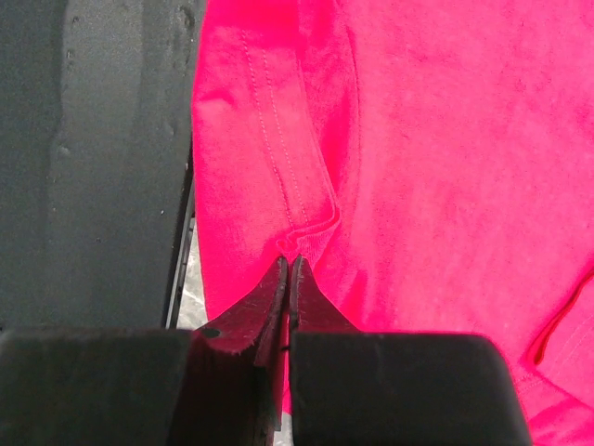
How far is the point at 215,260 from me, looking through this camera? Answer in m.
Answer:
0.181 m
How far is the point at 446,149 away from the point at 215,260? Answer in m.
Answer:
0.130 m
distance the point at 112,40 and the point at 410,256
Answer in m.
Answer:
0.181 m
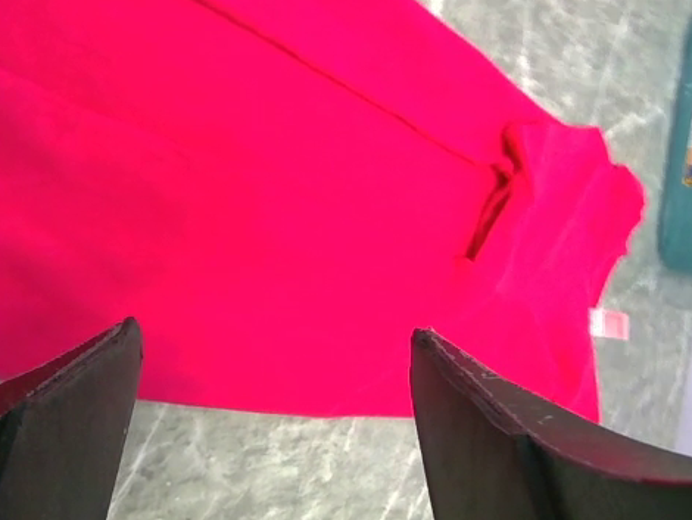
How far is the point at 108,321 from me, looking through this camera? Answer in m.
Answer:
0.248 m
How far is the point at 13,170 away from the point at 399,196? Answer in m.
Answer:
0.226 m
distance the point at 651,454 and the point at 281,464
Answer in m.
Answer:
0.284 m
